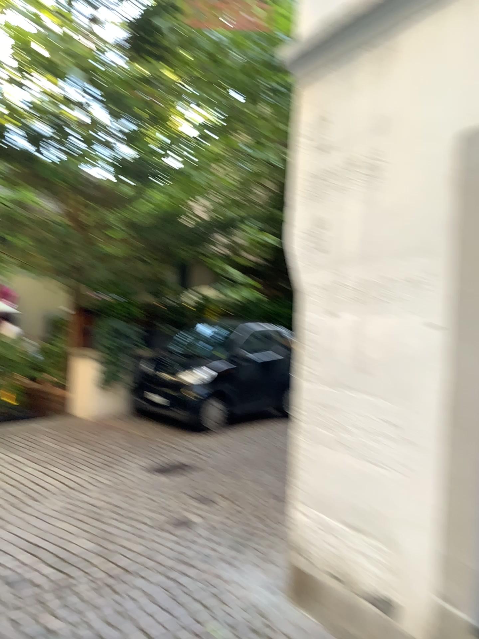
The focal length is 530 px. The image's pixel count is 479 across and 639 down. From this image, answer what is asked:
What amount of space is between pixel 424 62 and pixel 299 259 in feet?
3.42

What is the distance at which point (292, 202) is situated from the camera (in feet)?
9.40

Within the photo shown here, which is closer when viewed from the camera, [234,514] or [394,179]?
[394,179]

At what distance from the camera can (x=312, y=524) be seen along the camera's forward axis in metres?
2.61

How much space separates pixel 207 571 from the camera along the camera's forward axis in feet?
9.88

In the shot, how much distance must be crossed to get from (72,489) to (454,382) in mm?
3534

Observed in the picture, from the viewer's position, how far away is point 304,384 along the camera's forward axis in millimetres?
2680

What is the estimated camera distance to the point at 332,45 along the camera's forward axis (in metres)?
2.63

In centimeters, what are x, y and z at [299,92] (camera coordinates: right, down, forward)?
(32, -117, 284)

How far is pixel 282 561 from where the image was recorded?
310 cm

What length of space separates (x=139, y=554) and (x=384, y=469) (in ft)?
5.80

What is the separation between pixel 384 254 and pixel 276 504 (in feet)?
8.86

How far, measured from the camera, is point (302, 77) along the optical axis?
2.83 metres

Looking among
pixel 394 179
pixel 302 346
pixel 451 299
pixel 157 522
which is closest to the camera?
pixel 451 299

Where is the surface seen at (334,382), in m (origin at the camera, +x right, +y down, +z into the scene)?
(0.45, 0.33, 2.51)

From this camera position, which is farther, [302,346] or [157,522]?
[157,522]

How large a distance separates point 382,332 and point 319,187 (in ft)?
2.77

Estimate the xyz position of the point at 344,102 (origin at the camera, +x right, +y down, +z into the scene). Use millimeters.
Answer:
(507, -1006, 2555)

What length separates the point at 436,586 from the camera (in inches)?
78.2

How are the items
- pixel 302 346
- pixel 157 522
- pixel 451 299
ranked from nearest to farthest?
pixel 451 299 → pixel 302 346 → pixel 157 522

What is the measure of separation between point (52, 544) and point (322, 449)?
1.93 meters

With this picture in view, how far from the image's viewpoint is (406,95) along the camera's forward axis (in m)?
2.23
